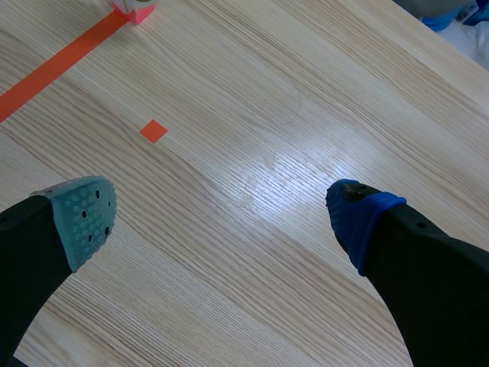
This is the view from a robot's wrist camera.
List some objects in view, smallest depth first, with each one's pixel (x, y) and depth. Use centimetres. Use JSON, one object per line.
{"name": "blue plastic object", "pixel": [354, 224], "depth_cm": 10.2}
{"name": "orange tape strip", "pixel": [11, 101], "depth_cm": 27.7}
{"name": "orange tape square", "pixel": [153, 131], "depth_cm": 30.3}
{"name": "white plastic bag", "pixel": [473, 42], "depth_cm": 52.9}

